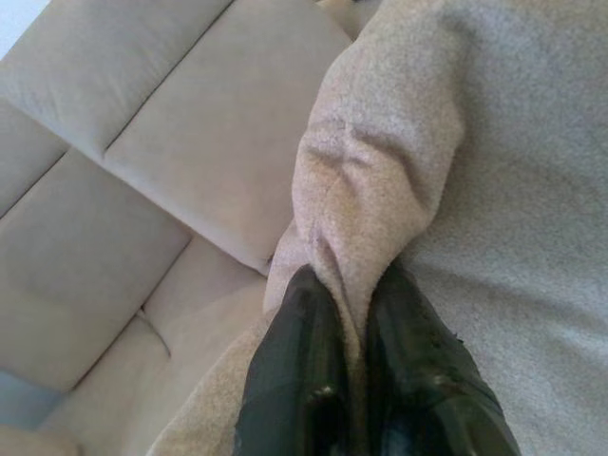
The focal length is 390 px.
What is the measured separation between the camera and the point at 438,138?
0.259 ft

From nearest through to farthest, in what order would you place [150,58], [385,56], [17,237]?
1. [385,56]
2. [150,58]
3. [17,237]

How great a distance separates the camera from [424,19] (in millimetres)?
78

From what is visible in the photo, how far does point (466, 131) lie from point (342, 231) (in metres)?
0.037

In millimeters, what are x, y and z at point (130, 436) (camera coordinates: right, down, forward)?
(-389, 457, 828)

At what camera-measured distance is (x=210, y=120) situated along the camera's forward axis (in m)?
0.752

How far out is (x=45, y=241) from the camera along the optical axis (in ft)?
3.000

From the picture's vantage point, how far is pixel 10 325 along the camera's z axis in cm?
90.3

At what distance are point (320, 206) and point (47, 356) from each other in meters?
1.130

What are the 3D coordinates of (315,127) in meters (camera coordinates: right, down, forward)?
(0.002, -0.024, 0.094)

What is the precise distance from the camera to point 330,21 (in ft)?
2.789

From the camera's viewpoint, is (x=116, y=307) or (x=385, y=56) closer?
(x=385, y=56)

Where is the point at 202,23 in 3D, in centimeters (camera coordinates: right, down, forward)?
(-20.4, -39.5, 73.5)

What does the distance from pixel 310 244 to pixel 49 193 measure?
40.95 inches

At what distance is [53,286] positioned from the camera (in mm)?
930

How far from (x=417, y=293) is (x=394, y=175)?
0.080 ft

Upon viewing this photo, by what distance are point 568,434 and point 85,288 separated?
42.39 inches

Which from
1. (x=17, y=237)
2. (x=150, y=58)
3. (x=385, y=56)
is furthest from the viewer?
(x=17, y=237)

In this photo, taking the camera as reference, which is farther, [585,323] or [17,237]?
[17,237]

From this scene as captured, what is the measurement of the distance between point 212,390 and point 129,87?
2.404ft

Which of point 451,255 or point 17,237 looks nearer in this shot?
point 451,255

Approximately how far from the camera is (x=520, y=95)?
8.0cm

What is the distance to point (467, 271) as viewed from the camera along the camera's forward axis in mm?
93
